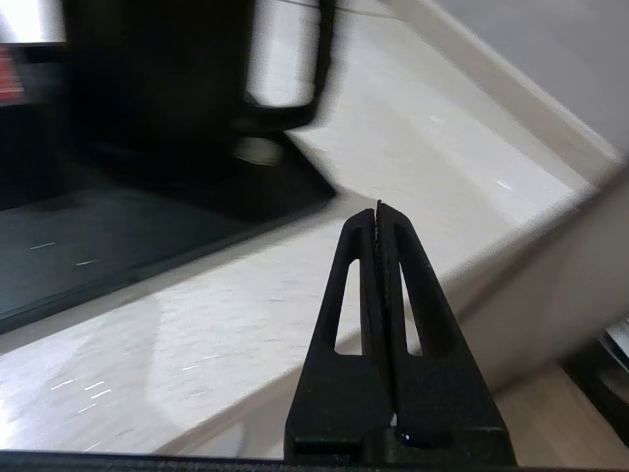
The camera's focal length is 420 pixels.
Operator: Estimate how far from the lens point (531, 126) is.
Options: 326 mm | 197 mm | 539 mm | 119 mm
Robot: 539 mm
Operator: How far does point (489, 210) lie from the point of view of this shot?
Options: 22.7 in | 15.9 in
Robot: 15.9 in
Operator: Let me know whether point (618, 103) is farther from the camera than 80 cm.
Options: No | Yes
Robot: No
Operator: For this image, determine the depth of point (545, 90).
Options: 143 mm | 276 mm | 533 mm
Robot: 533 mm
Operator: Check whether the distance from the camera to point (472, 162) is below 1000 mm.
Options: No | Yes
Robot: Yes
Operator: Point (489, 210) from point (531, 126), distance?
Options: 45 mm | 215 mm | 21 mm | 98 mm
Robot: 215 mm
